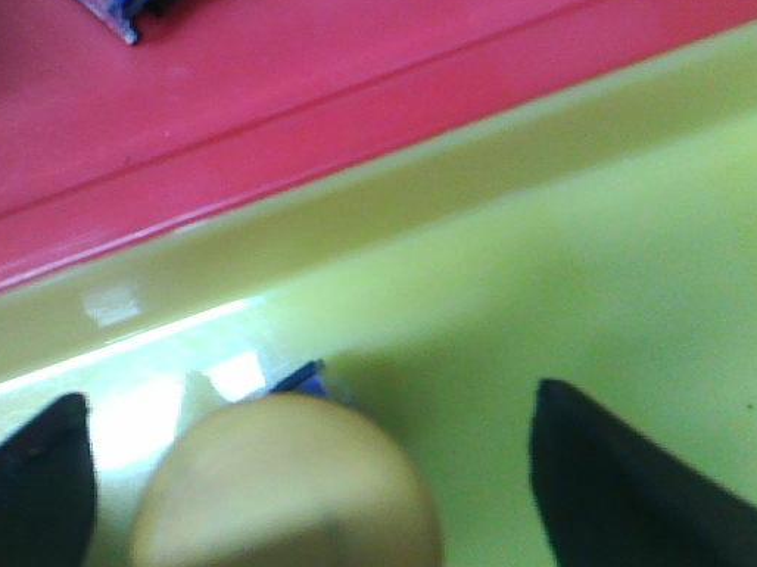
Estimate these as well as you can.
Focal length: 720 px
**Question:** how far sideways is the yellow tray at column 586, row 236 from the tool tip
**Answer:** 5.8 centimeters to the right.

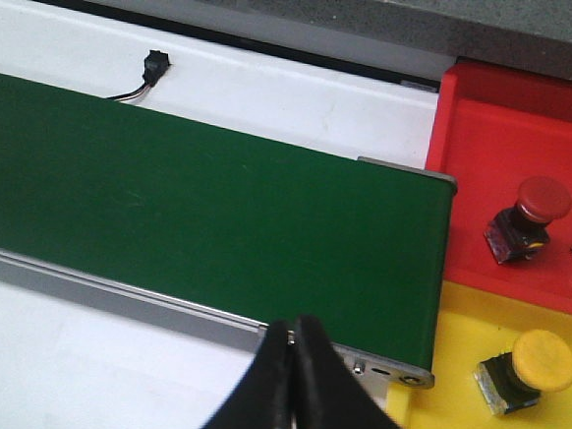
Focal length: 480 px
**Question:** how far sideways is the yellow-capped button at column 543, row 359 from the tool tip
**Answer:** 14.9 centimeters to the right.

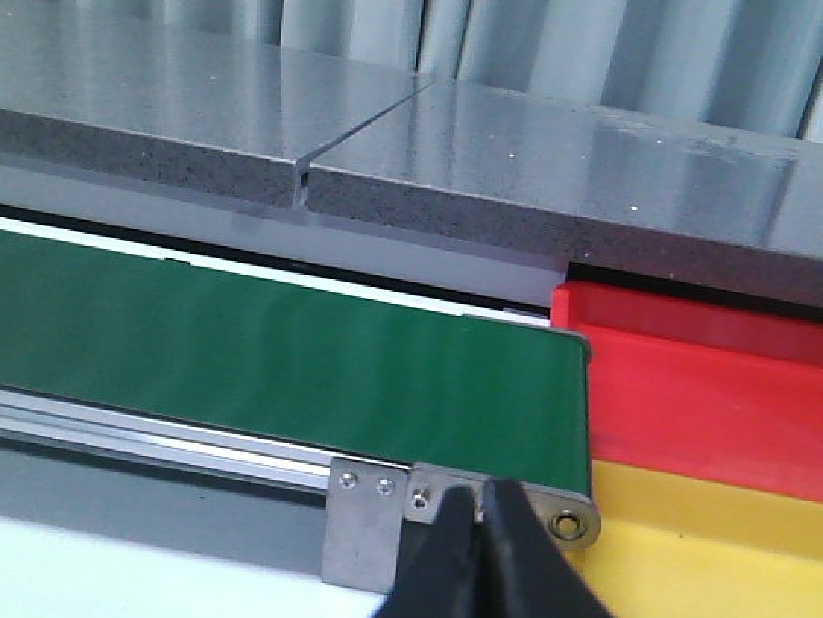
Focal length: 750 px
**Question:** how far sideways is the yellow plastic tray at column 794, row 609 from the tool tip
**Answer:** 14.8 centimeters to the right.

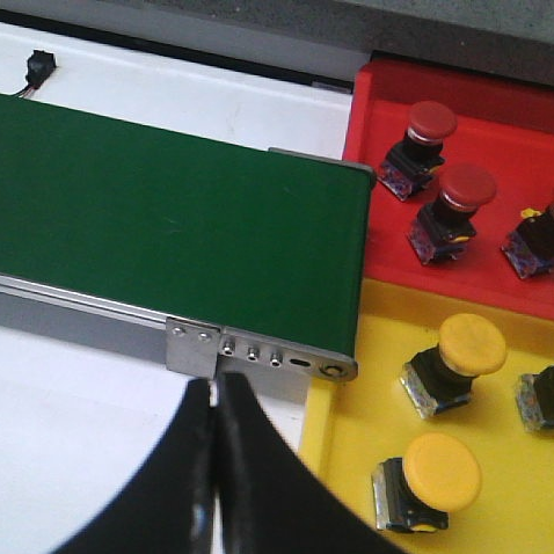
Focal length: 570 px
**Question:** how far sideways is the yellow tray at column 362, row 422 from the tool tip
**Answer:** 9.2 centimeters to the right.

